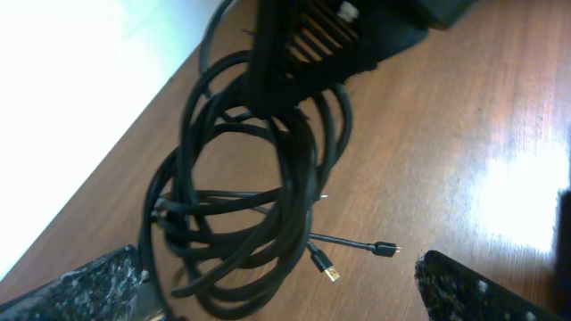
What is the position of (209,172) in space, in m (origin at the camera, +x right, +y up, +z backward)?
(-0.134, -0.020, -0.505)

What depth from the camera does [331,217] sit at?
41.4 centimetres

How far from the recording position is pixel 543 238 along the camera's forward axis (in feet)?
1.12

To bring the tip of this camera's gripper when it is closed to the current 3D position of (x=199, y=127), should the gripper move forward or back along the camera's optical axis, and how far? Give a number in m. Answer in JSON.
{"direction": "forward", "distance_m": 0.074}

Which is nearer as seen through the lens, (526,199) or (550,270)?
(550,270)

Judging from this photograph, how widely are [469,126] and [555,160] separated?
11.1 cm

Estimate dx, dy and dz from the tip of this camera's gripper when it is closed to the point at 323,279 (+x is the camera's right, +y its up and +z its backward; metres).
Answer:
(0.049, -0.119, -0.278)

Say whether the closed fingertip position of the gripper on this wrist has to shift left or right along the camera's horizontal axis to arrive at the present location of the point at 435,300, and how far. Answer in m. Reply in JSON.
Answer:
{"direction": "right", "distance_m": 0.046}

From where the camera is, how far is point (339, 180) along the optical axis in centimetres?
44.1

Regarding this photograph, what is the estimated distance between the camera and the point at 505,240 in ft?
1.15

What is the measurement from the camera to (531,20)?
0.52 m

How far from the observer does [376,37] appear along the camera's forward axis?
0.10 meters

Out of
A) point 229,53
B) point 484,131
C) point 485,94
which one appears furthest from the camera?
point 229,53

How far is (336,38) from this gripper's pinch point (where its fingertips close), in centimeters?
8.2

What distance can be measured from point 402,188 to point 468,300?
36.0 centimetres

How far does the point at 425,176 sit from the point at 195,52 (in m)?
0.59

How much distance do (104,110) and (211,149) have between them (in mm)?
234

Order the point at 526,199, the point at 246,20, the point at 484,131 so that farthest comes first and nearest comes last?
the point at 246,20 → the point at 484,131 → the point at 526,199

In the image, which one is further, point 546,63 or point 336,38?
point 546,63

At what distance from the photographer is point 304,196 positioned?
0.14 metres

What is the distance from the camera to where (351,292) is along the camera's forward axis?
35.8 centimetres

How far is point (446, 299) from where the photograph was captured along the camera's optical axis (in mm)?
83

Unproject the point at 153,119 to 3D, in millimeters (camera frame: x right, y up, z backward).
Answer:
(-280, 87, -611)

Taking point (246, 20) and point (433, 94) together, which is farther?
point (246, 20)

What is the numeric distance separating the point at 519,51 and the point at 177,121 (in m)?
0.64

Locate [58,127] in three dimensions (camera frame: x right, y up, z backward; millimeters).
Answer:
(-396, 59, -499)

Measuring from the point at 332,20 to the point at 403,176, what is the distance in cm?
35.9
